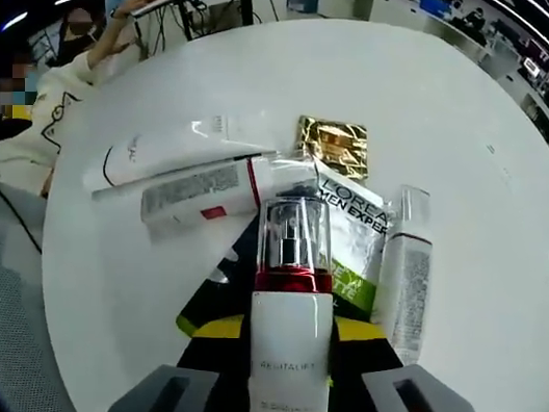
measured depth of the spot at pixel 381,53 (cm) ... 29.9
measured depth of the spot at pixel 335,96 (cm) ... 22.1
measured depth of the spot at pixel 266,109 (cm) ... 21.0
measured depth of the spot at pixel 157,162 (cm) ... 16.1
